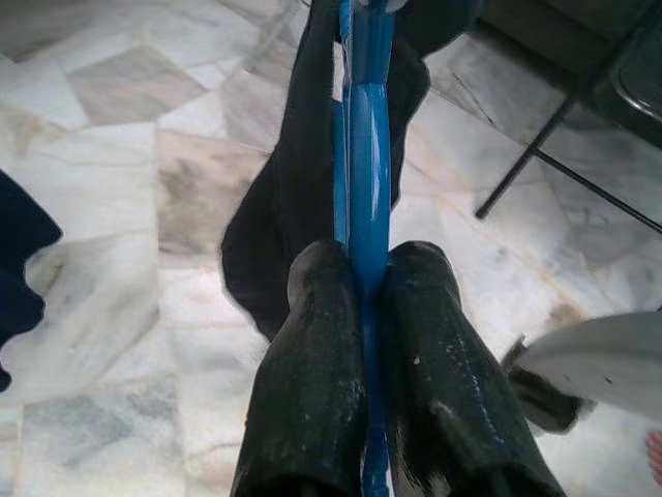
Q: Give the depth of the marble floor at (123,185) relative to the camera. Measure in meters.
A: about 0.901 m
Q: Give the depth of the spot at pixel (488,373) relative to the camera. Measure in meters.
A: about 0.061 m
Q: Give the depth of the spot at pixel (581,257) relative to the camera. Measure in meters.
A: about 0.919 m
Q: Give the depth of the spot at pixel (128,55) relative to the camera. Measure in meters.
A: about 1.057 m
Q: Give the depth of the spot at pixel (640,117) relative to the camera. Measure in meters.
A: about 0.544 m
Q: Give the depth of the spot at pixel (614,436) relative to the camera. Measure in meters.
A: about 0.798 m
